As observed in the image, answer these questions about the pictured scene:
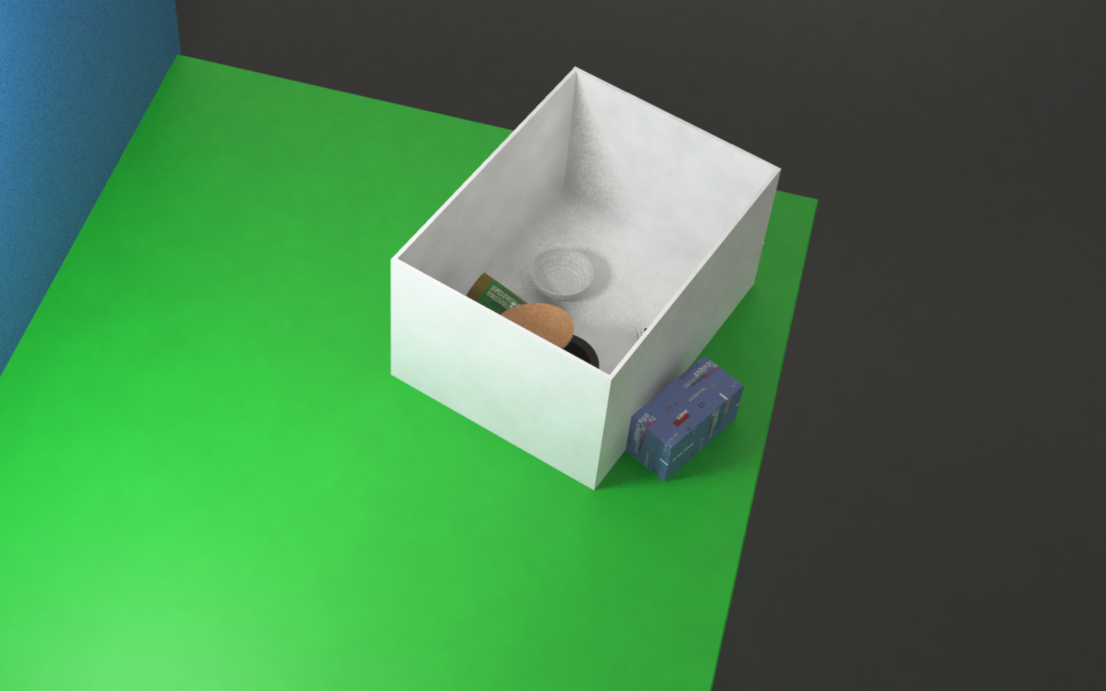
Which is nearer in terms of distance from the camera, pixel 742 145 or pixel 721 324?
pixel 721 324

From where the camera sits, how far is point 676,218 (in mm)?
2481

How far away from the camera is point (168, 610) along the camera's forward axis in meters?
2.13

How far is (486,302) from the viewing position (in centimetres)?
230.8

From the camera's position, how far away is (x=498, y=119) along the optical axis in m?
3.58

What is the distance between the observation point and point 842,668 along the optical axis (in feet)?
9.51

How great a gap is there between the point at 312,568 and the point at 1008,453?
1446 mm

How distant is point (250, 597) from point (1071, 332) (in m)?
1.77

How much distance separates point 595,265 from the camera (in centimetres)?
248.6

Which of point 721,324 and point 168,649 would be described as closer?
point 168,649

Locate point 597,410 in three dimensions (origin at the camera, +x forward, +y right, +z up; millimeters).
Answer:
(2152, 51, -74)

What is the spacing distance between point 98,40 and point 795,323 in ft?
4.64

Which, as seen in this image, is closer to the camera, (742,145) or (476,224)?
(476,224)

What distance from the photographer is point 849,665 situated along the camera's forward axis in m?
2.90

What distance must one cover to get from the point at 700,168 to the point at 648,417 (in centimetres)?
34.7

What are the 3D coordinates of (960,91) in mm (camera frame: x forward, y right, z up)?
(3711, 801, 500)

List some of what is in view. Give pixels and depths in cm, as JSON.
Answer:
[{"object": "bowl", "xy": [562, 273], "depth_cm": 246.8}]

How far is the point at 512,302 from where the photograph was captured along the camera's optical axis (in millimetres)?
2309
